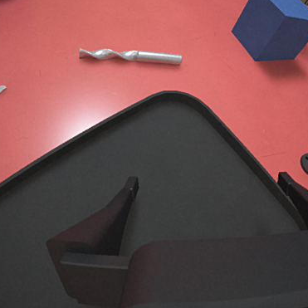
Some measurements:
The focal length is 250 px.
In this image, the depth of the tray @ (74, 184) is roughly 17 centimeters.
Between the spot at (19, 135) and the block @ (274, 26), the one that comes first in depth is the spot at (19, 135).
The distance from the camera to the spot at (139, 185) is 17 centimeters.
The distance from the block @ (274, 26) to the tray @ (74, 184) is 25 centimeters.
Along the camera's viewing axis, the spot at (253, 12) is 25 centimeters out.
